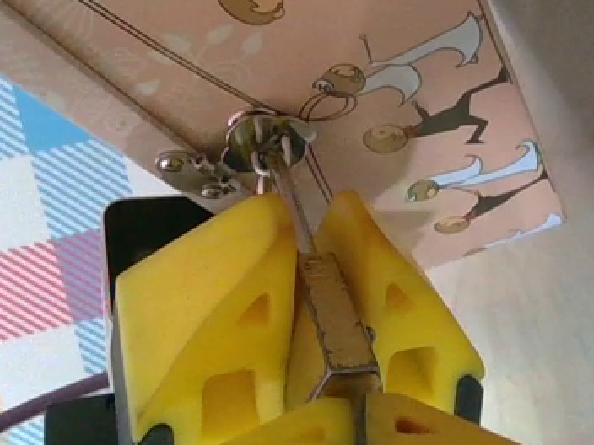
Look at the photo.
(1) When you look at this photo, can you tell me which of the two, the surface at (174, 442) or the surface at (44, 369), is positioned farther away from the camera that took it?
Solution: surface at (44, 369)
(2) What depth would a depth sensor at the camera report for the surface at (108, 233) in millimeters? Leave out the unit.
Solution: 194
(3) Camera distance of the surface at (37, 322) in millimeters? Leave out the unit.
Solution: 688
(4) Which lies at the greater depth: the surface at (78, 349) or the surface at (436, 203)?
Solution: surface at (78, 349)
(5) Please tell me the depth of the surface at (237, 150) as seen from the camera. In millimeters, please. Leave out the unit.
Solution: 152
